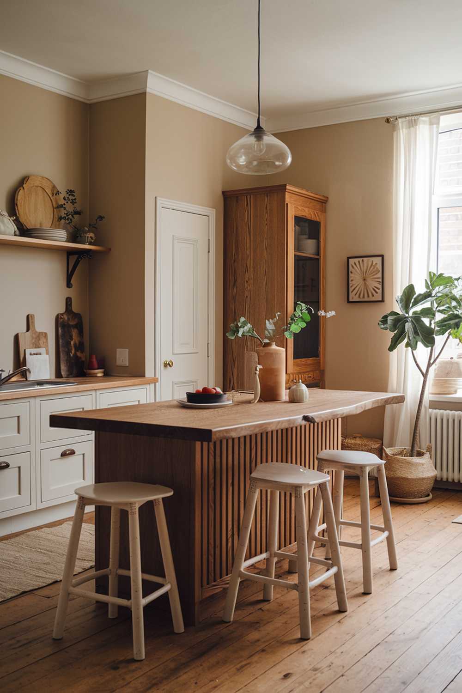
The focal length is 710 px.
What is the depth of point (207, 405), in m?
3.195
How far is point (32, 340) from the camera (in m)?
4.688
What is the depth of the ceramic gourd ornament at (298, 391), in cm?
343.4
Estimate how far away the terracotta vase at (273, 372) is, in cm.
352.9
